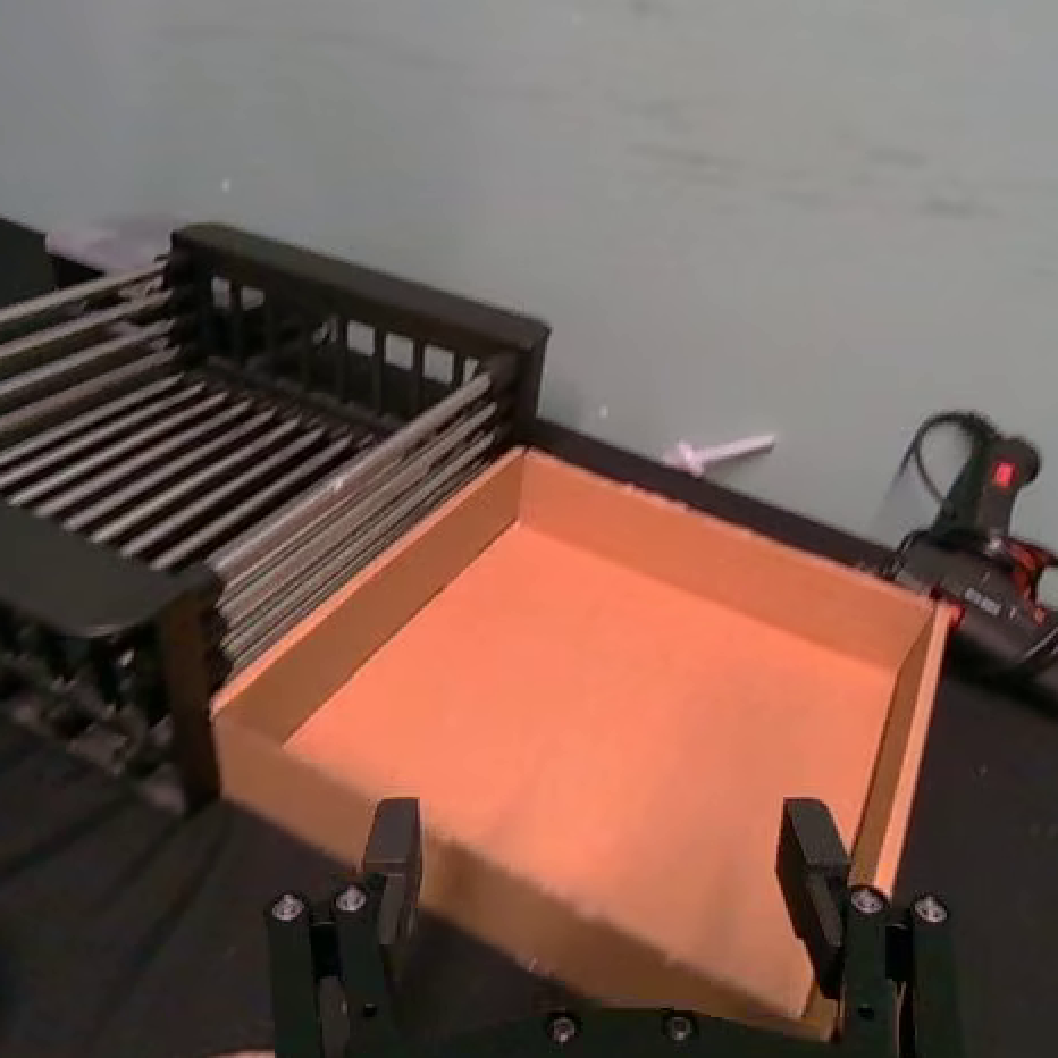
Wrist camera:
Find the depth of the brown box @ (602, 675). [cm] It's 35.7 cm away.
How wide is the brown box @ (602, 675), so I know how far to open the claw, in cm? 20.0 cm, roughly.
